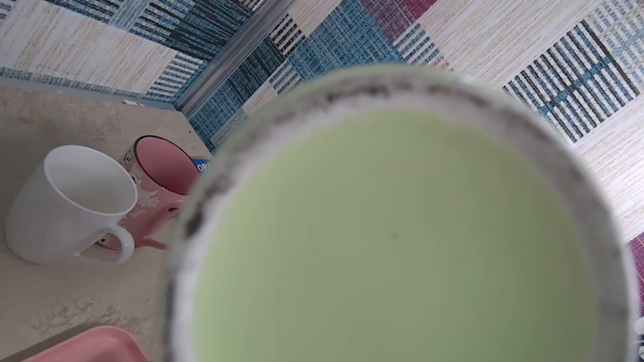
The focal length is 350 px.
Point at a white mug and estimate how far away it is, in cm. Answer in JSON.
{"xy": [65, 225], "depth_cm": 32.7}
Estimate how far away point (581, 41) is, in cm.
62.7
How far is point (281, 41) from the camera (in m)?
0.745
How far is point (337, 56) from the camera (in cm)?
72.4
